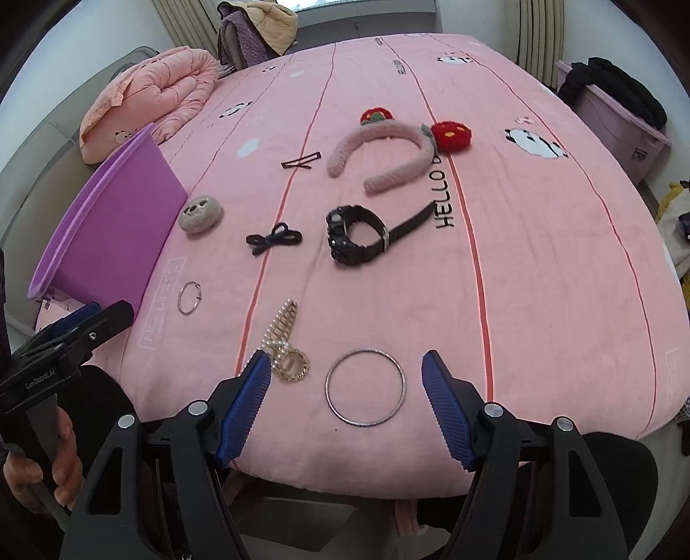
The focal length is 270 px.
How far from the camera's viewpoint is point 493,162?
313mm

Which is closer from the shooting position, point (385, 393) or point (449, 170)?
point (385, 393)

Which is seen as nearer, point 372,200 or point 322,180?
point 372,200

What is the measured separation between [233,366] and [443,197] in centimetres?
32.0

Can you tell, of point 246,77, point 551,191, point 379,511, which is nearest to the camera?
point 551,191

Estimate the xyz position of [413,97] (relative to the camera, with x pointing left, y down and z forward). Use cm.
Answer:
(-14.7, -43.6, 45.5)

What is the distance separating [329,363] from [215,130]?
786mm

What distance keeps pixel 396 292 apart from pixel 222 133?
692 millimetres

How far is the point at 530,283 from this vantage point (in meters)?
0.229

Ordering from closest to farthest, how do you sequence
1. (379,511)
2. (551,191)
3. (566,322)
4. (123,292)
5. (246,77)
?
1. (566,322)
2. (551,191)
3. (123,292)
4. (379,511)
5. (246,77)

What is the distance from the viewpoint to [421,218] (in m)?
0.289

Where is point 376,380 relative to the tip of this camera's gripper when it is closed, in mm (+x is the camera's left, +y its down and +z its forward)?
(-26, 41, 99)

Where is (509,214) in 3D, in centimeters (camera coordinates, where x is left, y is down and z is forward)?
(-20.0, -9.8, 27.1)

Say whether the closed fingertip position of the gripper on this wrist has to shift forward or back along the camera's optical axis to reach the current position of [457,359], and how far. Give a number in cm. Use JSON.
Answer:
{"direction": "forward", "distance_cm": 8.9}

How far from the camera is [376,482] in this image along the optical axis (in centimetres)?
19.2

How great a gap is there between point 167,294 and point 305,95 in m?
0.626

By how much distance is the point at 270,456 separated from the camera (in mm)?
217

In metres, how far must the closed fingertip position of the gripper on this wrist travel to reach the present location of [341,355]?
0.118

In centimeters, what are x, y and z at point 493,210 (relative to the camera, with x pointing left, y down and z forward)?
(-18.1, -10.4, 28.0)

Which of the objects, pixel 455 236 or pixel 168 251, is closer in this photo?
pixel 455 236

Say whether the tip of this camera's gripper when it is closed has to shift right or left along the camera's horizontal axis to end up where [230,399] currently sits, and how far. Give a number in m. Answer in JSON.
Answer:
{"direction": "left", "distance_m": 0.043}

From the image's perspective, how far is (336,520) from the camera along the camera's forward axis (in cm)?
33.0

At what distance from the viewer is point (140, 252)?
0.341 m

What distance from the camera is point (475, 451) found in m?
0.062

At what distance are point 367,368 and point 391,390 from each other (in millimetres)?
30

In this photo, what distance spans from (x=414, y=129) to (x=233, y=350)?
0.396 meters

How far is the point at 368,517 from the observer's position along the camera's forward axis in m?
0.333
